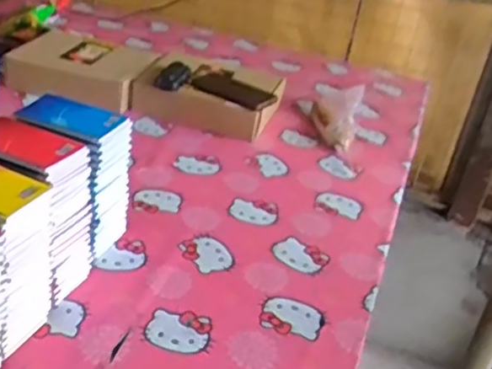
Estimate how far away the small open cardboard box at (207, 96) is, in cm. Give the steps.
Opposite edges: (137, 77), (276, 111)
Real span ~ 29.3 cm
Apparent span = sqrt((276 - 137)**2 + (111 - 77)**2) = 143 px
Focal length ~ 660 px
Depth = focal length * real span / apparent span = 660 * 29.3 / 143 = 135.2 cm
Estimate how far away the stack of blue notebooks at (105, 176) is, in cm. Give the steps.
Opposite edges: (39, 97), (119, 239)
Real span ~ 22.9 cm
Apparent span = sqrt((119 - 39)**2 + (239 - 97)**2) = 163 px
Depth = focal length * real span / apparent span = 660 * 22.9 / 163 = 92.7 cm
